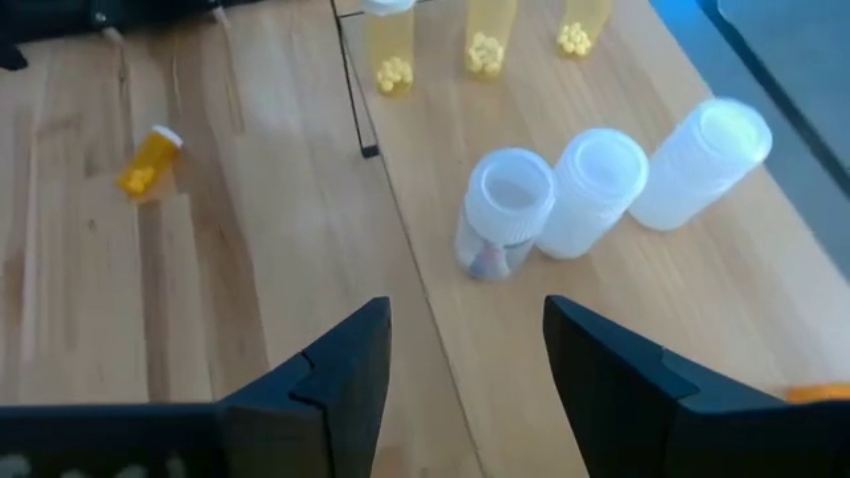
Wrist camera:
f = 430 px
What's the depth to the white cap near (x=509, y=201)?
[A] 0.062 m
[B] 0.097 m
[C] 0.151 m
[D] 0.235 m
C
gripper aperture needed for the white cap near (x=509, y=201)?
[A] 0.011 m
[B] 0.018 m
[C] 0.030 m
C
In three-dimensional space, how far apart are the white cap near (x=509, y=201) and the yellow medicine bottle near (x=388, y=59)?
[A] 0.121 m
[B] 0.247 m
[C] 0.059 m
A
